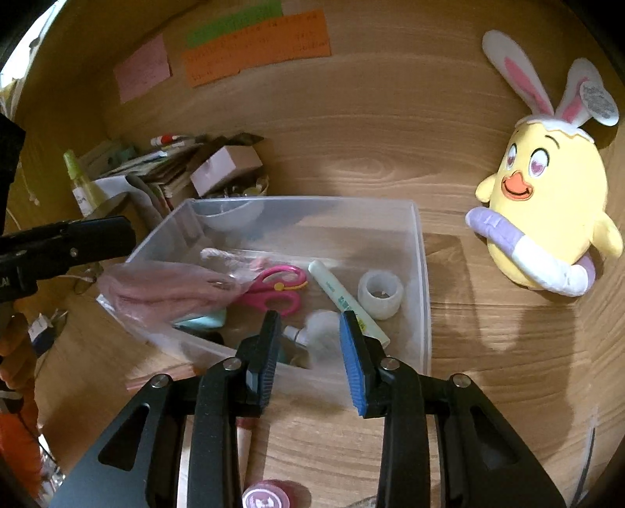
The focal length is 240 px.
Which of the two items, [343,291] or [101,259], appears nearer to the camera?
[101,259]

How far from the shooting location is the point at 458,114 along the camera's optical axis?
0.20 meters

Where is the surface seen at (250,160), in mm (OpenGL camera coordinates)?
(-75, 132, -293)

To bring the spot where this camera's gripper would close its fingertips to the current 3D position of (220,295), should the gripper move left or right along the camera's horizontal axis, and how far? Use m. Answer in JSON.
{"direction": "left", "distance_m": 0.072}

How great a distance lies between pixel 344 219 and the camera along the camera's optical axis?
0.22 meters

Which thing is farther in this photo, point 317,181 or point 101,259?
point 317,181

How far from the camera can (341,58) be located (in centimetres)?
20.0

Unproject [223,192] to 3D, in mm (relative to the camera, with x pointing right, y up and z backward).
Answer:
(-107, 86, -285)

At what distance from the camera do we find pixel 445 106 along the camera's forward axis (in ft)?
0.67

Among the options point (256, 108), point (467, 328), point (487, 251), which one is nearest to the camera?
point (467, 328)

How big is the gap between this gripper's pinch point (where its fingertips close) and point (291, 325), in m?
0.08

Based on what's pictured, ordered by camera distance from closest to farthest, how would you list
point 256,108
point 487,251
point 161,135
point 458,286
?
point 458,286 < point 487,251 < point 256,108 < point 161,135

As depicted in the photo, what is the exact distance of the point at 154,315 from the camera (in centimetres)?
12.6

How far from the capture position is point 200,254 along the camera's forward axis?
284 mm

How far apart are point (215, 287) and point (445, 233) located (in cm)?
26.6

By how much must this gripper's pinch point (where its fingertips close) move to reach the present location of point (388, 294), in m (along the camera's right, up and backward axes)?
(0.067, 0.007, -0.065)

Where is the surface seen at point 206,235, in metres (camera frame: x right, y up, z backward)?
(-0.133, 0.032, -0.296)

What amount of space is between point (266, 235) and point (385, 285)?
0.14 m

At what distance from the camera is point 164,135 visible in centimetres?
31.1

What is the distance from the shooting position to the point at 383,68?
0.643ft

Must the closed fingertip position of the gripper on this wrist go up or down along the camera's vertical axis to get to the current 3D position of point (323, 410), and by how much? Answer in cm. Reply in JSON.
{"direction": "down", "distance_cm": 7.2}

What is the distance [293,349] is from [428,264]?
16.3 centimetres

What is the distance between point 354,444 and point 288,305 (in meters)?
0.13

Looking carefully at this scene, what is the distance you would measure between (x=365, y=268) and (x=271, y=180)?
19.3 centimetres

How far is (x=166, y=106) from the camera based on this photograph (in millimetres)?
279

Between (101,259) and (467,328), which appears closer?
(101,259)

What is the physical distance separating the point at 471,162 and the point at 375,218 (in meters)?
0.17
